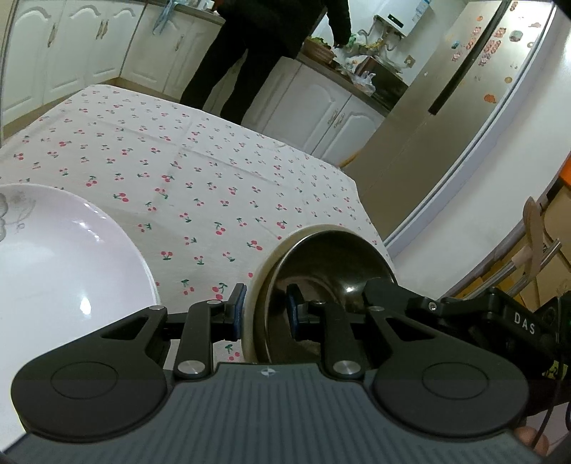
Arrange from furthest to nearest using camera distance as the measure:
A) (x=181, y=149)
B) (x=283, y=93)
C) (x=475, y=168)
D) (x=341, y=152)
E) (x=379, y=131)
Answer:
(x=341, y=152) → (x=283, y=93) → (x=379, y=131) → (x=475, y=168) → (x=181, y=149)

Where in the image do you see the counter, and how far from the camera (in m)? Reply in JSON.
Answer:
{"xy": [200, 171], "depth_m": 0.302}

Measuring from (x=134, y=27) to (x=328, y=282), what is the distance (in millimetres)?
1813

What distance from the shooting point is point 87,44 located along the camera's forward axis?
84.2 centimetres

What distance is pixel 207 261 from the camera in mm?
216

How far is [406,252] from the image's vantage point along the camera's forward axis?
598 mm

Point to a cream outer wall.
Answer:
(257, 297)

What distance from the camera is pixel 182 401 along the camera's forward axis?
0.155 feet

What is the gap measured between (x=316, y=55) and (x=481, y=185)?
1283 millimetres

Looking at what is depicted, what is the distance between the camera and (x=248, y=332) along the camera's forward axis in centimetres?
11.3

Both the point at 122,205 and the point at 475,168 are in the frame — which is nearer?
the point at 122,205

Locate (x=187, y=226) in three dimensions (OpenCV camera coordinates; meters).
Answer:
(-0.077, 0.000, 0.233)

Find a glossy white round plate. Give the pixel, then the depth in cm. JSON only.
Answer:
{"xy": [61, 278], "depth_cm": 12.7}

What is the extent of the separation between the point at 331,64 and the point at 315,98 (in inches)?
9.93

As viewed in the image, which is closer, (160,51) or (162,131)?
(162,131)

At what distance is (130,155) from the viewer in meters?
0.260

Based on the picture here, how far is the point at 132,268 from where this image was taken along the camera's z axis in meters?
0.139

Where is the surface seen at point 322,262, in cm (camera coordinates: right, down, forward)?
(3.2, 2.4, 17.2)

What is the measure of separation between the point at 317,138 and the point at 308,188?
4.331 feet

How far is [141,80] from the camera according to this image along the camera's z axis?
1376mm
